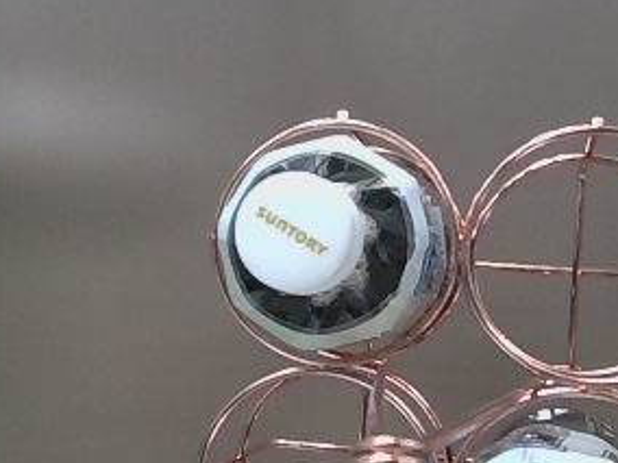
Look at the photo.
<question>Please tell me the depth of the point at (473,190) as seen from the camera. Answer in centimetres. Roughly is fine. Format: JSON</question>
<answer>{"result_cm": 55}</answer>
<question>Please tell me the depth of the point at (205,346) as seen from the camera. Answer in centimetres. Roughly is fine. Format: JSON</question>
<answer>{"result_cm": 55}</answer>
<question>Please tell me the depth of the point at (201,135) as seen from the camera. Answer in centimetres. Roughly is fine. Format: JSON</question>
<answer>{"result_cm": 56}</answer>
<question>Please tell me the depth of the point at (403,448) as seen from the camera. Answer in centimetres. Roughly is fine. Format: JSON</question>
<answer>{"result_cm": 29}</answer>
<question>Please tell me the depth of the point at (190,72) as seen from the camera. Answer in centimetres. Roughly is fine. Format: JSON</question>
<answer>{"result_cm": 56}</answer>
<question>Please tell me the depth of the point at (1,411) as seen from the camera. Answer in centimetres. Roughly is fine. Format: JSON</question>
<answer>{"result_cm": 55}</answer>
